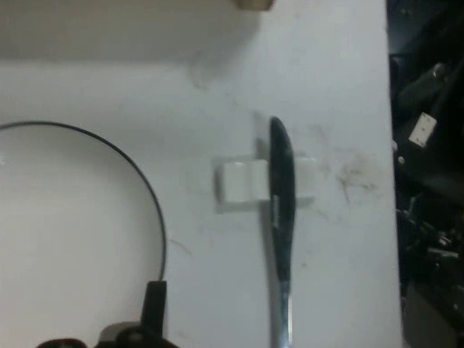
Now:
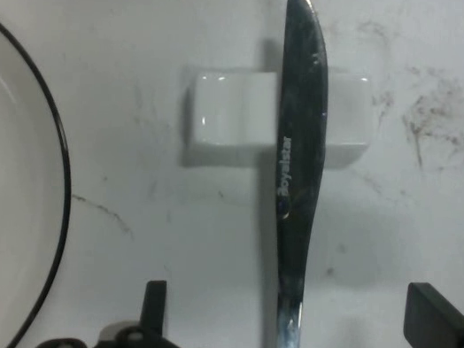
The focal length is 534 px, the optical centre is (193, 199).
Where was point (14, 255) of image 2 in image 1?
[130, 272]
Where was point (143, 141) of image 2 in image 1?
[194, 201]
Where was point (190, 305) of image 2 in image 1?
[229, 291]
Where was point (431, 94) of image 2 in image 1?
[350, 162]
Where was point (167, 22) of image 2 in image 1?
[201, 133]
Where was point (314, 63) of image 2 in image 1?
[287, 155]
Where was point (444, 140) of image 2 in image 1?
[359, 187]
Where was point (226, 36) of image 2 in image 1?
[235, 138]
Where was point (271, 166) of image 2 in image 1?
[267, 210]
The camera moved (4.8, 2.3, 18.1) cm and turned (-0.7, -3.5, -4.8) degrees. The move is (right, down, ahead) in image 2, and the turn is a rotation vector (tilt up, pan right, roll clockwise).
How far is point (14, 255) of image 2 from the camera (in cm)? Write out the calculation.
Same point in image 1: (130, 272)
Lens distortion: small
With the camera's turn undone = (130, 272) rotated by (0.7, 3.5, 4.8) degrees = (157, 261)
Shift in x = 157 − 14 = 143 px
Pixels from centre = 157 − 193 = -36 px
Depth = (focal length × move right − pixels from centre × move ahead) / shift = (534 × 4.8 − (-36) × 18.1) / 143 = (2563.2 − (-651.6)) / 143 = 3214.8 / 143 = 22.5 cm
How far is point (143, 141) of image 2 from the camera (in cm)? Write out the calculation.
Same point in image 1: (194, 201)
Lens distortion: small
With the camera's turn undone = (194, 201) rotated by (0.7, 3.5, 4.8) degrees = (227, 196)
Shift in x = 227 − 143 = 84 px
Pixels from centre = 227 − 193 = 34 px
Depth = (focal length × move right − pixels from centre × move ahead) / shift = (534 × 4.8 − 34 × 18.1) / 84 = (2563.2 − 615.4) / 84 = 1947.8 / 84 = 23.2 cm
